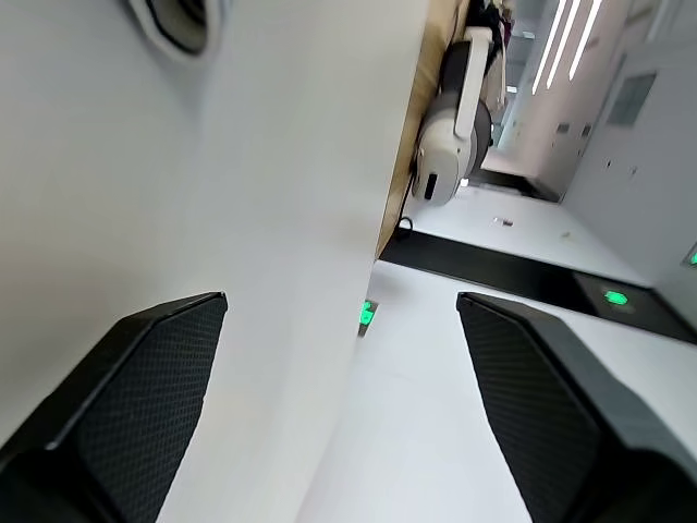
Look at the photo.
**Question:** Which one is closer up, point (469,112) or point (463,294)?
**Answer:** point (463,294)

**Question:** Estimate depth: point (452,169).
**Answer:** 493 mm

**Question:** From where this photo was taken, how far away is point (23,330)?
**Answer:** 73 mm

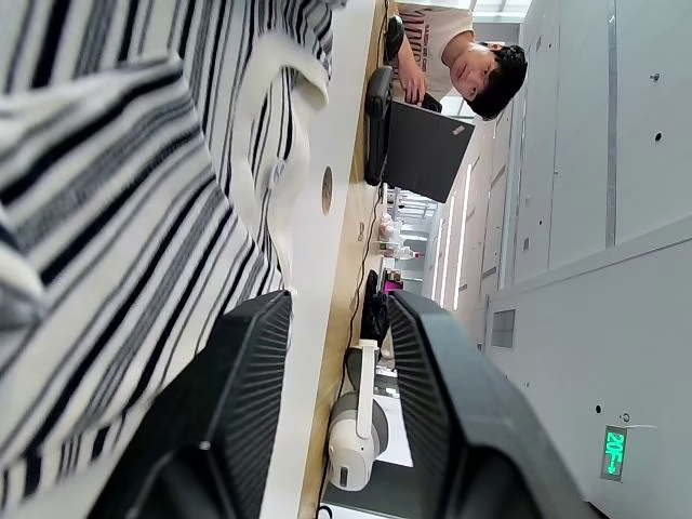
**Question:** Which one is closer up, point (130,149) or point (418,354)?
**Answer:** point (418,354)

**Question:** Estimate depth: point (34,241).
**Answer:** 72 mm

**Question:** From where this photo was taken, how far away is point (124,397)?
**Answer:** 104 mm

